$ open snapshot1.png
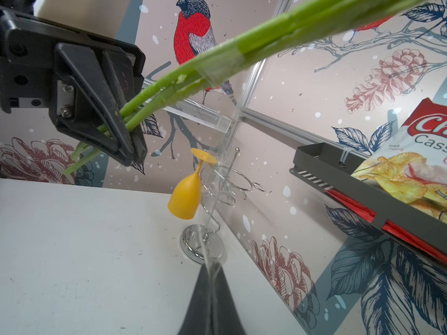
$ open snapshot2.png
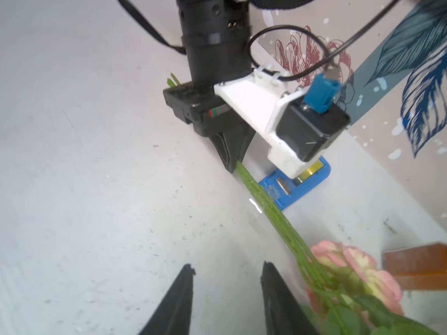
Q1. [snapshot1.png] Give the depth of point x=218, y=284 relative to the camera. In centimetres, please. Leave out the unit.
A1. 7.7

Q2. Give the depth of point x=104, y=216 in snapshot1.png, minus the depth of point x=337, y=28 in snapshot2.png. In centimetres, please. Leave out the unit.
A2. 8.6

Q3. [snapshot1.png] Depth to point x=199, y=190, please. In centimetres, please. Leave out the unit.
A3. 50.8

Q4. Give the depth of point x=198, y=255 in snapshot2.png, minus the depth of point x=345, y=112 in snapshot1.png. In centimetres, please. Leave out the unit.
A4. -33.5

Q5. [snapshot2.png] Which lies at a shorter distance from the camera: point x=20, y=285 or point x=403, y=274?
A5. point x=20, y=285

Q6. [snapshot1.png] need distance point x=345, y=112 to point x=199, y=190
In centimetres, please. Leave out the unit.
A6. 46.0

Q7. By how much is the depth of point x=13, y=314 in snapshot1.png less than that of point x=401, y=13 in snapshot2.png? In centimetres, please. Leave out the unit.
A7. 8.3

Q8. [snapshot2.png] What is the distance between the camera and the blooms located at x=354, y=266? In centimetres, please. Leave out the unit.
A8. 17.6

